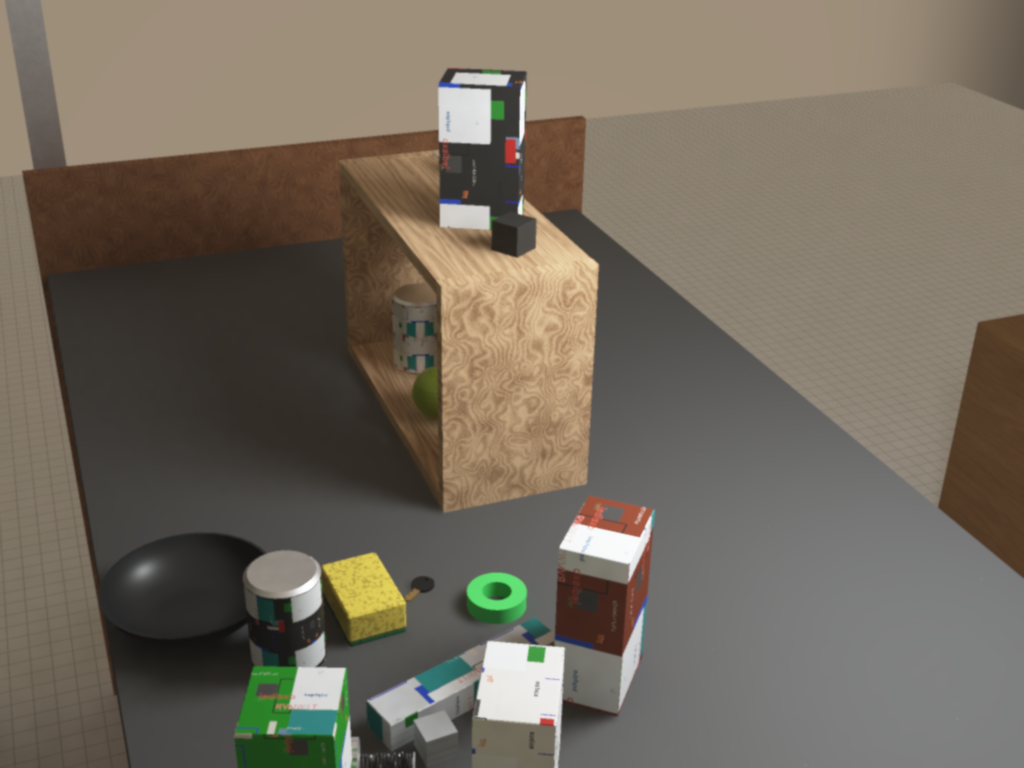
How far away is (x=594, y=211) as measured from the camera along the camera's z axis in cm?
495.0

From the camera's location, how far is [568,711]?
3.938 feet

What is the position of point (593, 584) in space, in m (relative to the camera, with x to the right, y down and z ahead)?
(0.073, 0.181, 1.133)

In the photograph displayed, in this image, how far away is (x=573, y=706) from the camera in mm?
1207

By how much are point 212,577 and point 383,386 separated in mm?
445

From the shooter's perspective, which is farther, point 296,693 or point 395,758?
point 395,758

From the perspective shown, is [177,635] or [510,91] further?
[510,91]

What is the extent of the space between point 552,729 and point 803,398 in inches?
35.57

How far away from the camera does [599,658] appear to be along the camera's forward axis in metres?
1.17

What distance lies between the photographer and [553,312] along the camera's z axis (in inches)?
55.83

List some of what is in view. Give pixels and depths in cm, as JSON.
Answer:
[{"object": "bowl", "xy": [180, 589], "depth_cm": 134.7}]

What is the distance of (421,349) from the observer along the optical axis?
5.695 ft

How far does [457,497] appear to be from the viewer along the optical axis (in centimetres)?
148.8

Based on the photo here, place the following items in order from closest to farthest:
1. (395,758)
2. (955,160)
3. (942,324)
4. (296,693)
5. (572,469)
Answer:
(296,693), (395,758), (572,469), (942,324), (955,160)

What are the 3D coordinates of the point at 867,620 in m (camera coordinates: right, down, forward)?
(0.376, 0.250, 1.328)

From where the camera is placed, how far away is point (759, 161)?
18.145 ft

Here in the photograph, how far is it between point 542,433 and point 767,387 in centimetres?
43.8

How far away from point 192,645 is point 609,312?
3.151 feet
